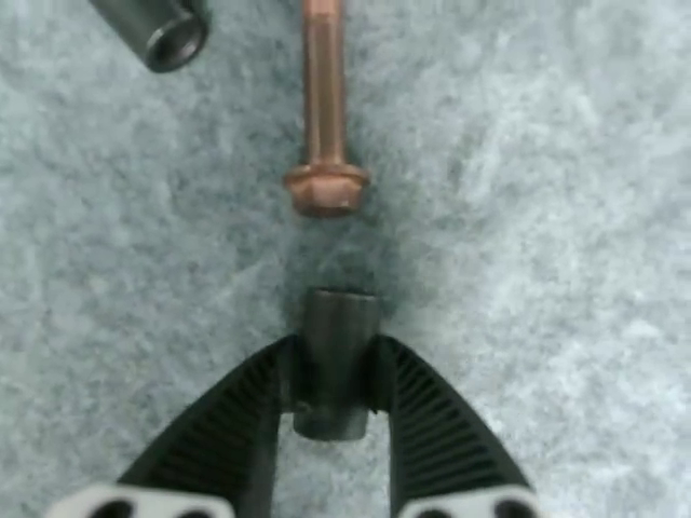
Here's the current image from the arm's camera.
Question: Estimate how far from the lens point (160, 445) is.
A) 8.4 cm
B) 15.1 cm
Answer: A

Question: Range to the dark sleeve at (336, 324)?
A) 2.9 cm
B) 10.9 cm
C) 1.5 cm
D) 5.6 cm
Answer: B

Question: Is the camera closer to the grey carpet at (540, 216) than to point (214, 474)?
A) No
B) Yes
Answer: A

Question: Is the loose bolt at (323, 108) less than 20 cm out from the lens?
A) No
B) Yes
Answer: B

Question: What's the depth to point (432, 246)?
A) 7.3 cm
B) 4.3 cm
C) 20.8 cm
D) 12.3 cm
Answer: D

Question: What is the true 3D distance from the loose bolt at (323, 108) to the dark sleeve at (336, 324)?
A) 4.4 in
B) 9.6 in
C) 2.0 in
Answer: C

